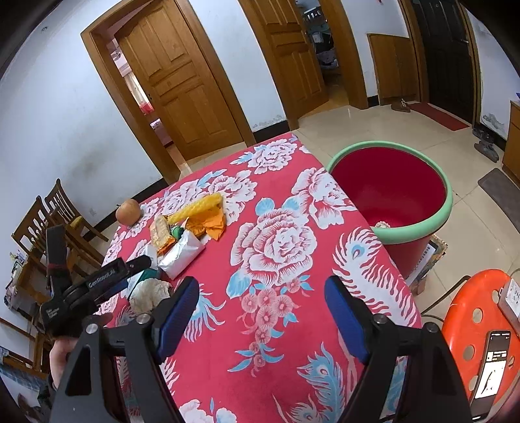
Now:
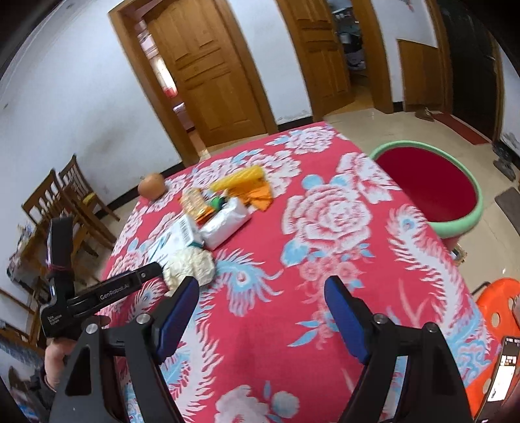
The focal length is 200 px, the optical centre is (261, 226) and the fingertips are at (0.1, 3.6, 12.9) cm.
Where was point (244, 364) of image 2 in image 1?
[195, 382]
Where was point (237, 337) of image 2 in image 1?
[189, 359]
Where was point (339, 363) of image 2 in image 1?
[270, 390]
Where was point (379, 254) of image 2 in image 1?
[318, 287]
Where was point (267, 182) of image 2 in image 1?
[223, 208]
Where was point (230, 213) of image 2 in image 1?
[184, 247]
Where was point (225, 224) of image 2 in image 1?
[179, 257]
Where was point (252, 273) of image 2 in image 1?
[202, 303]
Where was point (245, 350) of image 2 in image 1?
[195, 371]
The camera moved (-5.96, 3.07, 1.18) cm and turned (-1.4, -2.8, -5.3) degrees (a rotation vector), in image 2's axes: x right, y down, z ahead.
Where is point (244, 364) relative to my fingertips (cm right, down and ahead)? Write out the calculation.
Same point in image 1: (195, 382)
Lens distortion: too large to triangulate
Depth ≈ 14.9 cm
Right of the camera ≈ -1.5 cm
Down from the camera ≈ 12.5 cm
Offset = (right, down, depth) − fingertips = (-1.5, 12.5, 14.9) − (0.1, 3.6, 12.9) = (-1.6, 8.9, 2.0) cm
Is that point where the fingertips would close? no
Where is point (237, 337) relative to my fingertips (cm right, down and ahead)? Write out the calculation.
Same point in image 1: (189, 359)
Lens distortion: too large to triangulate
Depth ≈ 17.0 cm
Right of the camera ≈ -2.3 cm
Down from the camera ≈ 10.7 cm
Offset = (right, down, depth) − fingertips = (-2.3, 10.7, 17.0) − (0.1, 3.6, 12.9) = (-2.4, 7.1, 4.1) cm
Is that point where the fingertips would close? no
